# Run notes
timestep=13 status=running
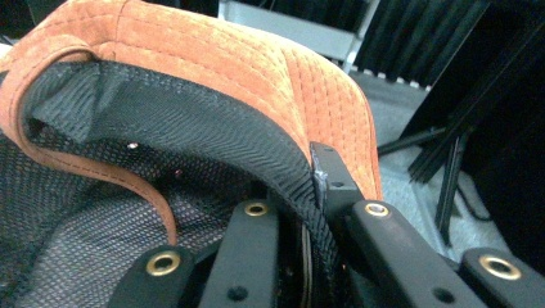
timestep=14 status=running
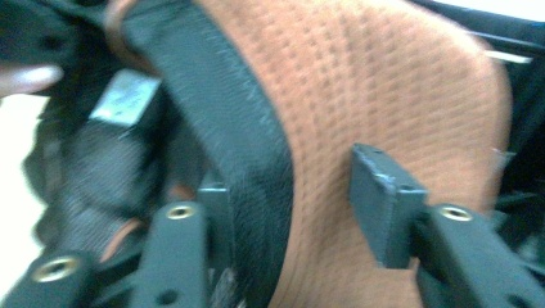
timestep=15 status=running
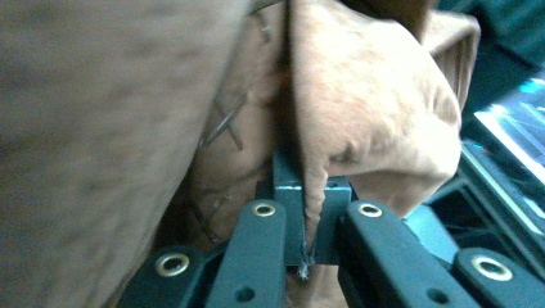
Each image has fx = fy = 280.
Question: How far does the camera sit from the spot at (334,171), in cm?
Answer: 8.8

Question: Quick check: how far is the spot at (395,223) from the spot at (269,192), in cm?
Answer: 3.8

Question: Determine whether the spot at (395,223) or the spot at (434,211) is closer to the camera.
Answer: spot at (395,223)

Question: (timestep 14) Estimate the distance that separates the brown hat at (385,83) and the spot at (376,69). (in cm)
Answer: 0.8

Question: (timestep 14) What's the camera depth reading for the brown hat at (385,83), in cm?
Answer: 11.1

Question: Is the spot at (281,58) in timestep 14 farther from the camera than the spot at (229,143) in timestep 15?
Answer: No

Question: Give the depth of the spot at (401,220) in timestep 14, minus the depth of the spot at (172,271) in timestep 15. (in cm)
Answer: 2.1

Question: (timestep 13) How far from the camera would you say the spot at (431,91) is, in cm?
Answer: 115.4

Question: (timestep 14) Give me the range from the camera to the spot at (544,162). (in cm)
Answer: 105.7

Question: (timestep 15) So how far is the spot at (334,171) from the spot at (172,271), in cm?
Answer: 5.4

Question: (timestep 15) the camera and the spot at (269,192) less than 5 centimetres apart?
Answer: No

